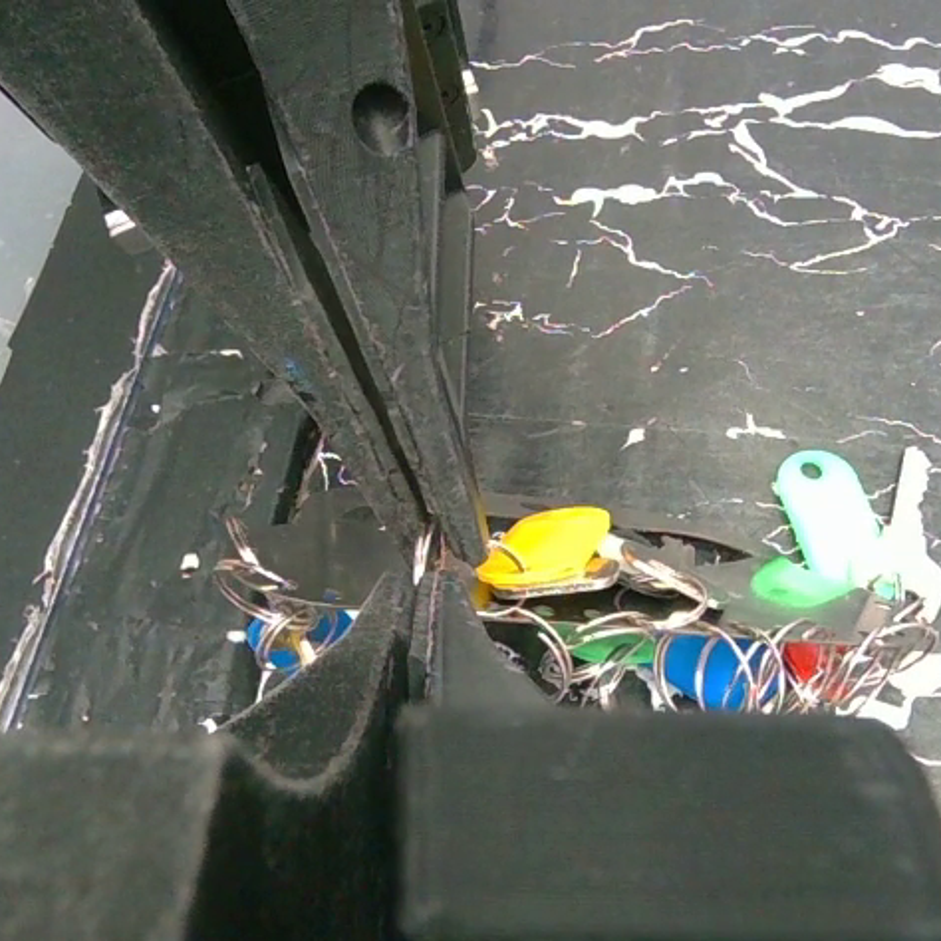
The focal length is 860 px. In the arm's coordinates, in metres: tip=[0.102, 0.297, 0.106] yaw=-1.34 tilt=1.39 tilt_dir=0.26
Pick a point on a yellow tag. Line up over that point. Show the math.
Yellow tag: at (546, 546)
Spot straight below the gripper: (478, 719)
Offset right in the picture ≈ 0.022 m
Offset up in the picture ≈ 0.019 m
Picture right, in the arm's axes = (cos(yaw), sin(yaw)) = (cos(-1.34), sin(-1.34)) = (0.229, -0.973)
Picture up, in the arm's axes = (-sin(yaw), cos(yaw)) = (0.973, 0.229)
Move = offset right × picture right + offset up × picture up = 0.022 × (0.229, -0.973) + 0.019 × (0.973, 0.229) = (0.024, -0.017) m
New position = tip + move = (0.102, 0.297) + (0.024, -0.017) = (0.126, 0.280) m
Length of the move = √(0.024² + (-0.017)²) = 0.029 m
Already lined up (within 0.02 m)? 0.029 ≥ 0.02, so no
